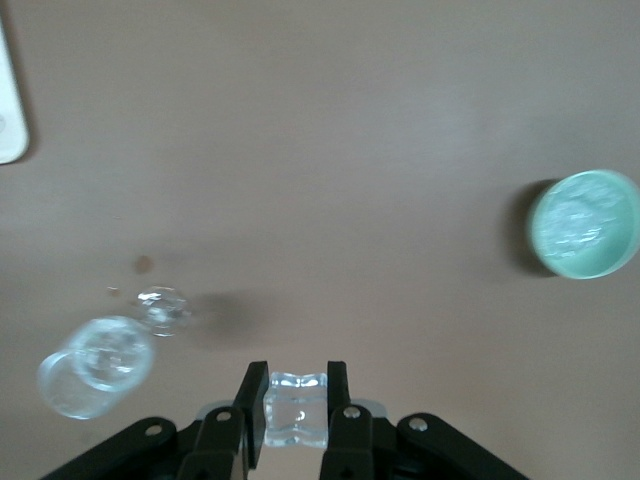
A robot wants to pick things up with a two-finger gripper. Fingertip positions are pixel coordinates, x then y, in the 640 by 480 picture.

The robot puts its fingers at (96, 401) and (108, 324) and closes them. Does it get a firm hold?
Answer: No

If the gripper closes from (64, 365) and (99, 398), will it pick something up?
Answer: No

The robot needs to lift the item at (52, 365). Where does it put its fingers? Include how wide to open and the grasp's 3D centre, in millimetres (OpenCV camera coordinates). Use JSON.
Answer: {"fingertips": [[76, 327], [135, 388]], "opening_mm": 90, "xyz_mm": [-231, 126, 411]}

